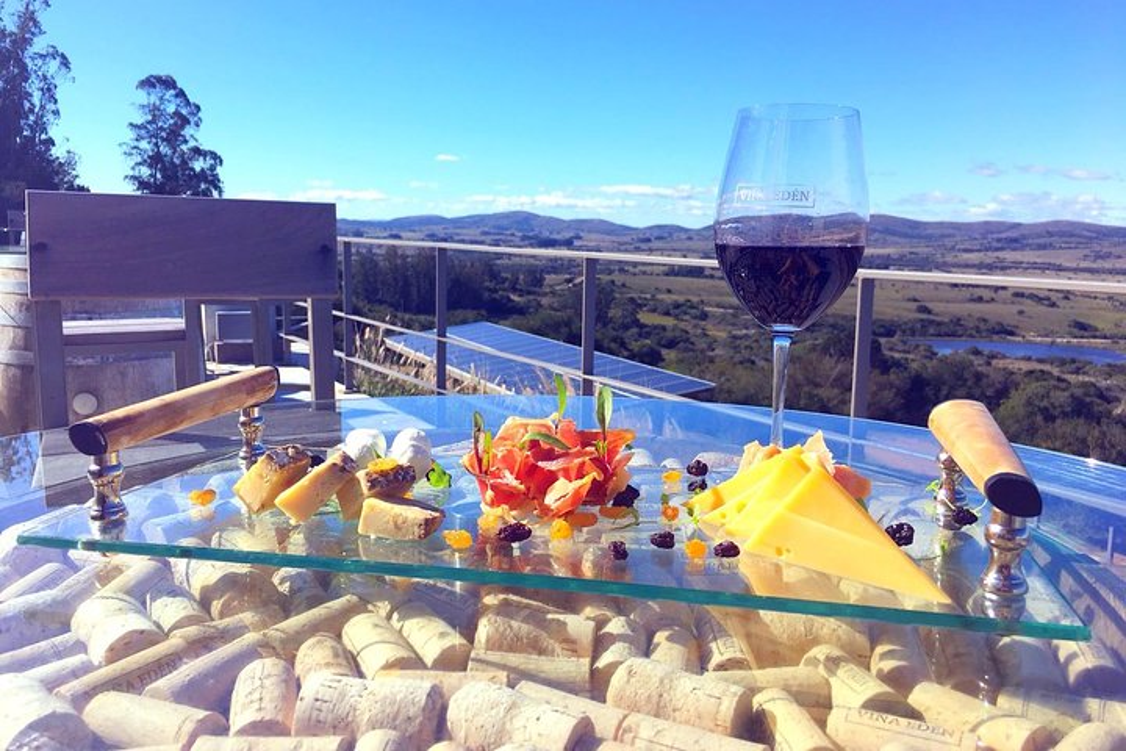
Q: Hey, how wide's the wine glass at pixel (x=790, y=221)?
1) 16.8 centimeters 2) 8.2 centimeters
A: 2) 8.2 centimeters
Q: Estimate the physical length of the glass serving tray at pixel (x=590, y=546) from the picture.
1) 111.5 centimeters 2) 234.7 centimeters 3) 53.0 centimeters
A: 3) 53.0 centimeters
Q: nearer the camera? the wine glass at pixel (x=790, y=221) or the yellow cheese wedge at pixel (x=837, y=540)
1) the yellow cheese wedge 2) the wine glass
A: 1) the yellow cheese wedge
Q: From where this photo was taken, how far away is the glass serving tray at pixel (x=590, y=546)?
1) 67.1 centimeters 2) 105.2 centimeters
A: 1) 67.1 centimeters
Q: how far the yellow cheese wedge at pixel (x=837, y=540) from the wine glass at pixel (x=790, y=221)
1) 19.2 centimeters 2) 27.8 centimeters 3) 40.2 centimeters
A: 1) 19.2 centimeters
